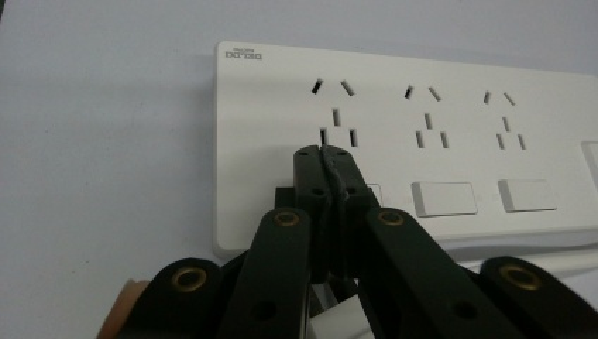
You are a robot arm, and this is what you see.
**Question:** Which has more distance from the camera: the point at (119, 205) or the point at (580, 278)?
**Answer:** The point at (580, 278).

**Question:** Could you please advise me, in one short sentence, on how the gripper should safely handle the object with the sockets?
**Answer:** Grip it gently by its outer edges, keeping the metal-tipped or conductive parts well away from the socket openings.

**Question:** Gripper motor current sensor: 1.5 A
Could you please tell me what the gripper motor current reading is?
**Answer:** 1.5 A

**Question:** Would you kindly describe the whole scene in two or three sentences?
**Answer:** A dark gripper with brass-coloured fasteners reaches in from the bottom of the view, with its jaws together. Beyond it, a white casing with slots and rectangular switches lies on a pale, plain surface. A white cable is partly visible near the lower right.

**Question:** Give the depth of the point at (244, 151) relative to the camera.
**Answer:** Roughly 115 millimetres.

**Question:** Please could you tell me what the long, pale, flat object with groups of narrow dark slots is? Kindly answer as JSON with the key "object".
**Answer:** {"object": "power strip"}

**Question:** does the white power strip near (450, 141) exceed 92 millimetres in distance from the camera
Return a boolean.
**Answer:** True

